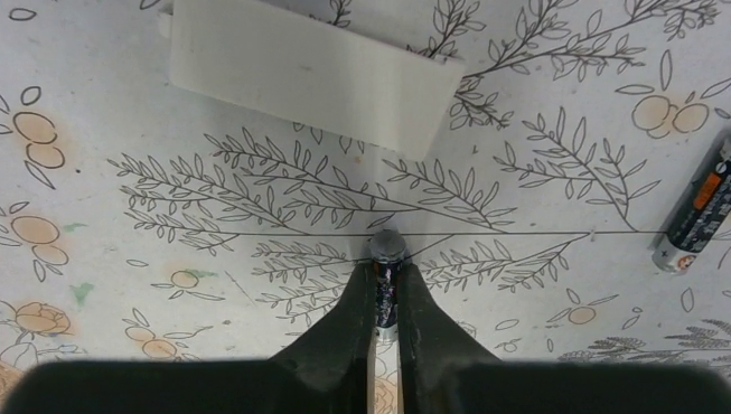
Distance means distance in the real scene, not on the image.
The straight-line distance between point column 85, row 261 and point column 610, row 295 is 16.7 cm.
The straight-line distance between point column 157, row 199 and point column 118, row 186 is 1.0 cm.
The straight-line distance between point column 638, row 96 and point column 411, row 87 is 5.4 cm.
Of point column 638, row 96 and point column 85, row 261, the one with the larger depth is point column 85, row 261.
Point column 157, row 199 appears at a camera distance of 13.5 cm.
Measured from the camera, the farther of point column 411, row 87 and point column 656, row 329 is point column 656, row 329.
